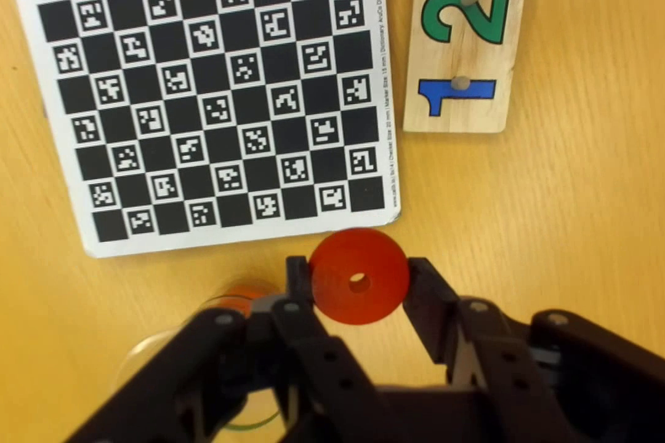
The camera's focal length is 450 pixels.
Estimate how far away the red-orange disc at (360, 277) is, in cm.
16.9
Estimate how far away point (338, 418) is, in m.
0.077
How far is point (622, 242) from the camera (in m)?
0.260
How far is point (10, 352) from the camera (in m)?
0.346
